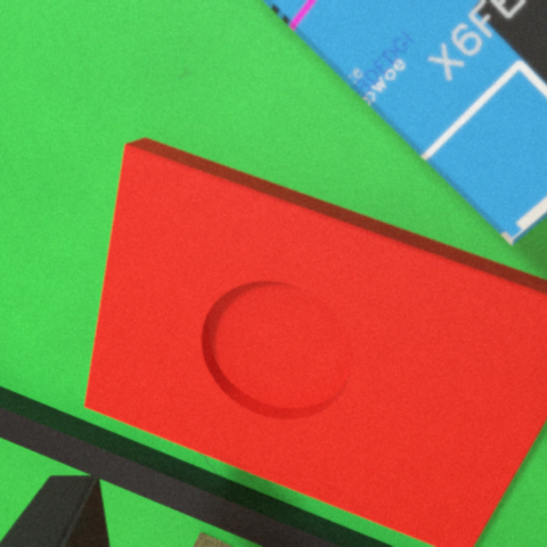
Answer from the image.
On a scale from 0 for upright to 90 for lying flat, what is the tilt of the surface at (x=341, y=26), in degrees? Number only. 90
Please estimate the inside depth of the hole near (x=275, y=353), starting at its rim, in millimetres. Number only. 4
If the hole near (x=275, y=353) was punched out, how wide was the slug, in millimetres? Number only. 30
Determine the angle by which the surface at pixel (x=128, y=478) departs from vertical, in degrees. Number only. 90
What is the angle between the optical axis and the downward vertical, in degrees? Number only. 27
